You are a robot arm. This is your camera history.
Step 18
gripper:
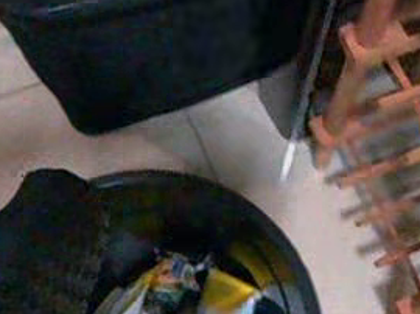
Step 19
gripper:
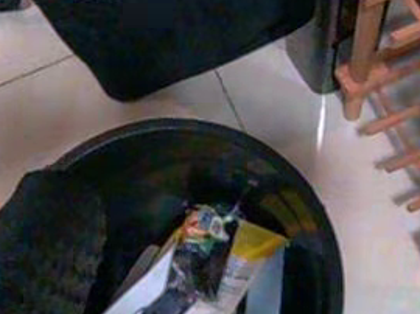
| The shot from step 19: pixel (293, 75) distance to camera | 76.2 centimetres |
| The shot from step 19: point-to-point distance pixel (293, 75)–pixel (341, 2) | 21.2 centimetres |
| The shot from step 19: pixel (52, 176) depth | 9.5 centimetres |
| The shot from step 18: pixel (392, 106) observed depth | 45.2 centimetres |
